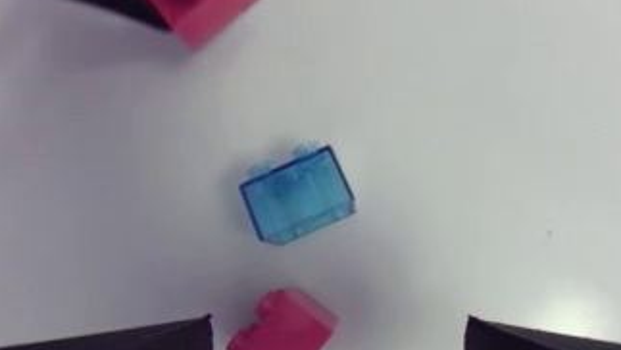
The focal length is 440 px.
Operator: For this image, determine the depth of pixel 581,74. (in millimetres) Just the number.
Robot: 162
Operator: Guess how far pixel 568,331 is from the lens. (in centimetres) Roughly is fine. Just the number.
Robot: 14
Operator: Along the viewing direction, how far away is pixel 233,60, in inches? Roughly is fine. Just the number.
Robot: 7
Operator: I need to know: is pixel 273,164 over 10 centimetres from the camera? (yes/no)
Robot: Yes.
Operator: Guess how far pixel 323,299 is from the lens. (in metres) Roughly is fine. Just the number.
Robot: 0.16
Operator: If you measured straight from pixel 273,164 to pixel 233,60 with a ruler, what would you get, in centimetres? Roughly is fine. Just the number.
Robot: 5
